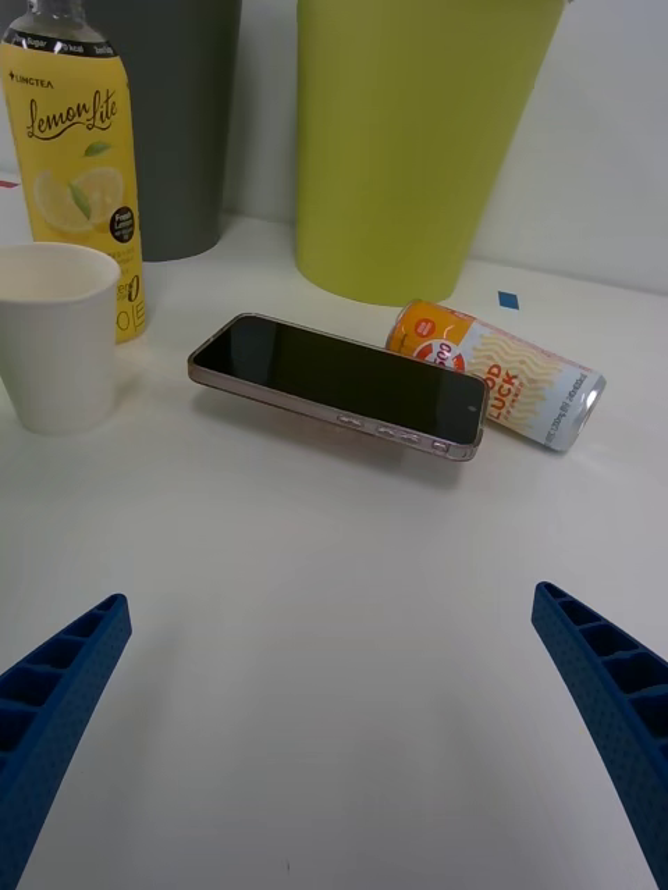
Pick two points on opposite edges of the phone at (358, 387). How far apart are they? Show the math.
True size ≈ 16.1 cm
Endpoints: (204, 343), (481, 423)
Size in pixels = √((481 − 204)² + (423 − 343)²) = 288 px
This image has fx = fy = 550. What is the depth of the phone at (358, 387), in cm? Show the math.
Distance = focal length × true size / size in pixels = 550 × 16.1 / 288 = 30.7 cm
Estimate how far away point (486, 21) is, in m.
0.340
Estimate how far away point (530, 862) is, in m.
0.170
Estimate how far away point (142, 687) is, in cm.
19.6
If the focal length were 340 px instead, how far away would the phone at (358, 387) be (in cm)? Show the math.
Distance = focal length × true size / size in pixels = 340 × 16.1 / 288 = 19.0 cm
